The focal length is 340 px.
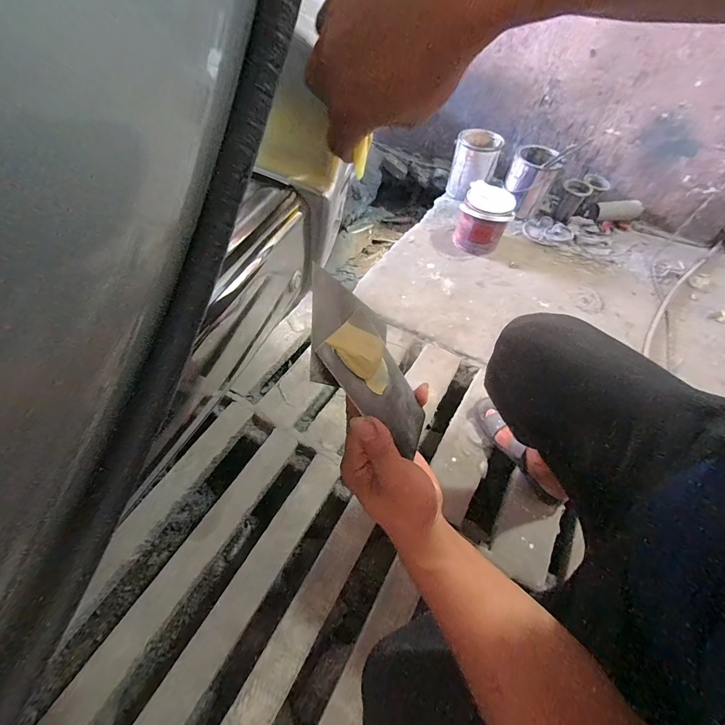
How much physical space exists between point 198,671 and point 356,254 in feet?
4.58

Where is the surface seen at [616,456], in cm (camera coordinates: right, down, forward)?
(29.7, 11.1, 40.3)

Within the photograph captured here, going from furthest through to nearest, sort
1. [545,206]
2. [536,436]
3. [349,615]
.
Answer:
[545,206] > [349,615] > [536,436]

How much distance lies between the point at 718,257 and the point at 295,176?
66.87 inches

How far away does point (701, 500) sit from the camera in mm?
349

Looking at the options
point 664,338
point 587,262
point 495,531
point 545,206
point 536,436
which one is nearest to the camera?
point 536,436

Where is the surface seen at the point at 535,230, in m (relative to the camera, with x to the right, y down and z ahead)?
(0.639, -0.486, 1.269)

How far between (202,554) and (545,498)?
704 millimetres

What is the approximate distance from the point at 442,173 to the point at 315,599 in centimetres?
157.6

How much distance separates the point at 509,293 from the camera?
1.08m

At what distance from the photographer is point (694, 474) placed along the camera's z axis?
0.36 meters

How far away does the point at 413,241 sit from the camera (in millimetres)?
1207

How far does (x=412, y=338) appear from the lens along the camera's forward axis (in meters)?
0.98

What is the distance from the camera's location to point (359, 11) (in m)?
0.19

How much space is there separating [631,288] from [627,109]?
0.59 metres

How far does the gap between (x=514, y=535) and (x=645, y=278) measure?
3.437 ft

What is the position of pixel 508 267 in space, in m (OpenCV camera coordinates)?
(0.492, -0.321, 1.156)

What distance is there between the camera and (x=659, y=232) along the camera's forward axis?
4.341 ft

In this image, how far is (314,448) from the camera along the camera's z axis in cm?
79.5

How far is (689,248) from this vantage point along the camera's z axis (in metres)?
1.29

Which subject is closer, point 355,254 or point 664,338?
point 664,338

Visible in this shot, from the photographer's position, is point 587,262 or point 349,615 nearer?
point 349,615

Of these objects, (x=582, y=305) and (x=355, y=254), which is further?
(x=355, y=254)
